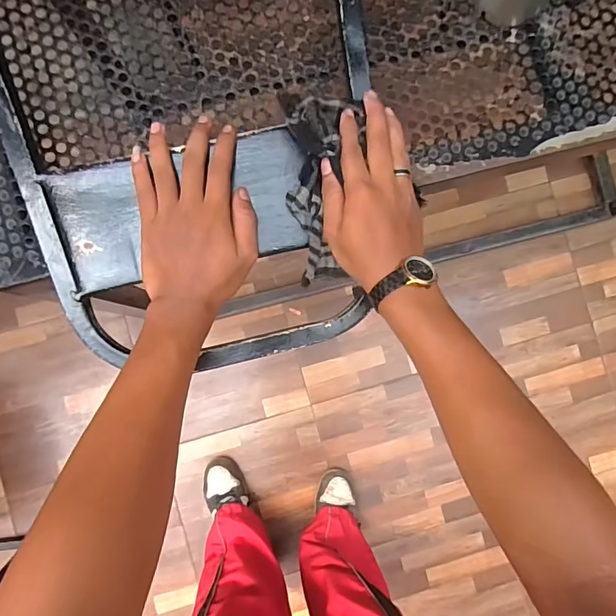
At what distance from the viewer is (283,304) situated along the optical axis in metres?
1.152

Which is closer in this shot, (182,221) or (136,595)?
(136,595)

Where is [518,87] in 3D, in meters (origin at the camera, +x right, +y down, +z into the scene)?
(0.216, -0.224, 0.463)

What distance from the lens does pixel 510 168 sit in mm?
1193

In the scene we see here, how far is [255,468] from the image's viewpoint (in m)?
1.141

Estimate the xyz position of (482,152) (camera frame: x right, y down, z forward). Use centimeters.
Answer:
(17.8, -15.6, 45.6)

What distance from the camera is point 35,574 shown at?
0.220 m

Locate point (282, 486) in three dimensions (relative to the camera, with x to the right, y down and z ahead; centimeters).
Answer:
(-6.3, 46.0, 113.5)

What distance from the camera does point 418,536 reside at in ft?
3.709

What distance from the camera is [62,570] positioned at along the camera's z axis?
0.731 ft

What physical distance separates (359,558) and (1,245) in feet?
3.043

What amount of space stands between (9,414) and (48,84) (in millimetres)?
975

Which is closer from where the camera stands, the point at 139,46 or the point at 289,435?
the point at 139,46

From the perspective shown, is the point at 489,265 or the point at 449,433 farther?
the point at 489,265

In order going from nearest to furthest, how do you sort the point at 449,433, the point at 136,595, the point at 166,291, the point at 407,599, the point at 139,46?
the point at 136,595 → the point at 449,433 → the point at 166,291 → the point at 139,46 → the point at 407,599

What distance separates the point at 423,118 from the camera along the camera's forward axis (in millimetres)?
458

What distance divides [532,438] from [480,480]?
0.046 m

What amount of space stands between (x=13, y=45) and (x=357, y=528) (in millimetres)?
1067

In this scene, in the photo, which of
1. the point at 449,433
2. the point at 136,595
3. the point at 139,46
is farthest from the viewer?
the point at 139,46

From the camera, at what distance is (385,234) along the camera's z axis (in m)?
0.379

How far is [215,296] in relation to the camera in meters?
0.392

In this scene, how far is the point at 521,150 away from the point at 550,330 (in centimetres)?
88.3

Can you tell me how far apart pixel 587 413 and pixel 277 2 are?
1.214 metres
